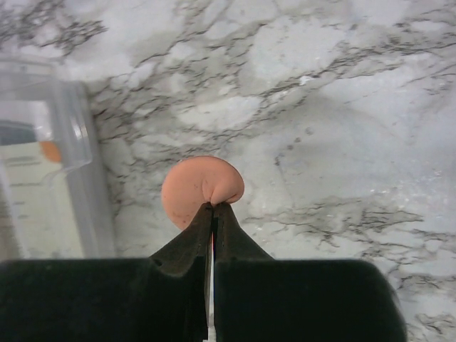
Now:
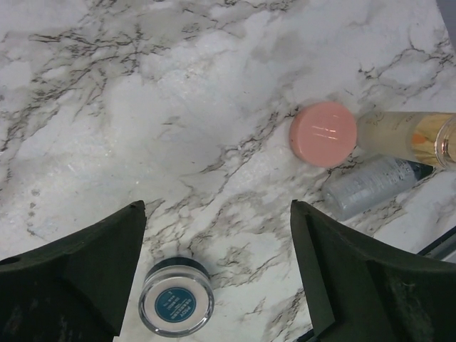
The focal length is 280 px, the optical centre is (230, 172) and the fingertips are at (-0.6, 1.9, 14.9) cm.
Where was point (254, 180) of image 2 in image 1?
out of view
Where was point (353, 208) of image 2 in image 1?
out of view
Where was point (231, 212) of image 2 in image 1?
out of view
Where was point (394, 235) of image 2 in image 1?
out of view
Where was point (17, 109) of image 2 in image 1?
[358, 45]
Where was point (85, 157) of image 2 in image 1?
[381, 128]
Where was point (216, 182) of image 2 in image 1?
out of view
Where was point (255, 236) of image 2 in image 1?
out of view
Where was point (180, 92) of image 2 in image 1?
out of view
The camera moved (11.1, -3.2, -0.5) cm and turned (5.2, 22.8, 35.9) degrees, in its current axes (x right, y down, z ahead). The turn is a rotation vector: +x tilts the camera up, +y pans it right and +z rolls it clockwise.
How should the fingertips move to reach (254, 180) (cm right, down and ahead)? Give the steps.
In image 1: out of view, so can't triangulate
Estimated depth ≈ 24.9 cm
Right of the camera = (x − centre x) × depth / focal length = (254 − 230) × 24.9 / 280 = 2.1 cm
Down from the camera = (y − centre y) × depth / focal length = (180 − 172) × 24.9 / 280 = 0.7 cm
Offset = (right, down, depth) − fingertips = (2.1, 0.7, 24.9) − (-0.6, 1.9, 14.9) = (2.7, -1.2, 10.0) cm
Would the fingertips close on that exact spot? no
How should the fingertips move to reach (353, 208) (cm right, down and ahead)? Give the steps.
In image 1: out of view, so can't triangulate
Estimated depth ≈ 23.2 cm
Right of the camera = (x − centre x) × depth / focal length = (353 − 230) × 23.2 / 280 = 10.2 cm
Down from the camera = (y − centre y) × depth / focal length = (208 − 172) × 23.2 / 280 = 3.0 cm
Offset = (right, down, depth) − fingertips = (10.2, 3.0, 23.2) − (-0.6, 1.9, 14.9) = (10.8, 1.1, 8.3) cm
Would the fingertips close on that exact spot? no
